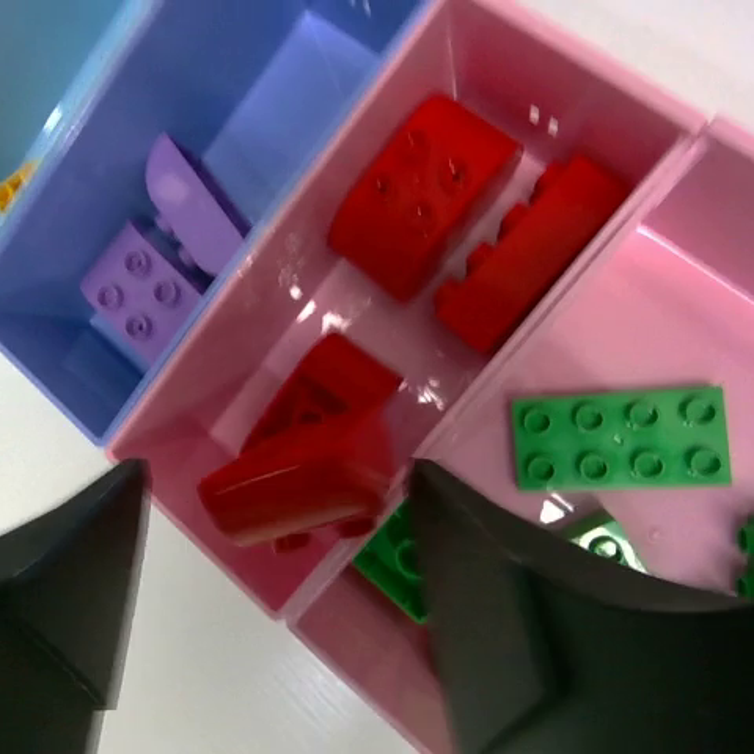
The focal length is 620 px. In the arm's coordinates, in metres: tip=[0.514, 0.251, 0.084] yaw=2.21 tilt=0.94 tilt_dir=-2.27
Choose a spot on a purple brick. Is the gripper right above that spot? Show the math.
Purple brick: pixel (135, 289)
Spot straight below the gripper: (276, 474)
Error right in the image: about -0.069 m
Error up in the image: about 0.059 m
Image right, in the arm's axes = (cos(yaw), sin(yaw)) = (cos(2.21), sin(2.21)) = (-0.597, 0.803)
Image up, in the arm's axes = (-sin(yaw), cos(yaw)) = (-0.803, -0.597)
Move = error right * image right + error up * image up = -0.069 * (-0.597, 0.803) + 0.059 * (-0.803, -0.597) = (-0.006, -0.091) m
Goal = tip + move = (0.514, 0.251) + (-0.006, -0.091) = (0.508, 0.160) m
Distance to move = sqrt((-0.006)^2 + (-0.091)^2) = 0.091 m
Lined up (within 0.02 m)? 0.091 >= 0.02, so no
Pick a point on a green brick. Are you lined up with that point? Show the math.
Green brick: pixel (633, 439)
Spot straight below the gripper: (276, 474)
Error right in the image: about 0.094 m
Error up in the image: about 0.005 m
Image right, in the arm's axes = (cos(yaw), sin(yaw)) = (cos(2.21), sin(2.21)) = (-0.597, 0.803)
Image up, in the arm's axes = (-sin(yaw), cos(yaw)) = (-0.803, -0.597)
Move = error right * image right + error up * image up = 0.094 * (-0.597, 0.803) + 0.005 * (-0.803, -0.597) = (-0.060, 0.072) m
Goal = tip + move = (0.514, 0.251) + (-0.060, 0.072) = (0.454, 0.323) m
Distance to move = sqrt((-0.060)^2 + 0.072^2) = 0.094 m
Lined up (within 0.02 m)? 0.094 >= 0.02, so no
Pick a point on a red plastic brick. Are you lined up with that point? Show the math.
Red plastic brick: pixel (442, 164)
Spot straight below the gripper: (276, 474)
Error right in the image: about 0.037 m
Error up in the image: about 0.091 m
Image right, in the arm's axes = (cos(yaw), sin(yaw)) = (cos(2.21), sin(2.21)) = (-0.597, 0.803)
Image up, in the arm's axes = (-sin(yaw), cos(yaw)) = (-0.803, -0.597)
Move = error right * image right + error up * image up = 0.037 * (-0.597, 0.803) + 0.091 * (-0.803, -0.597) = (-0.095, -0.025) m
Goal = tip + move = (0.514, 0.251) + (-0.095, -0.025) = (0.419, 0.226) m
Distance to move = sqrt((-0.095)^2 + (-0.025)^2) = 0.098 m
Lined up (within 0.02 m)? 0.098 >= 0.02, so no
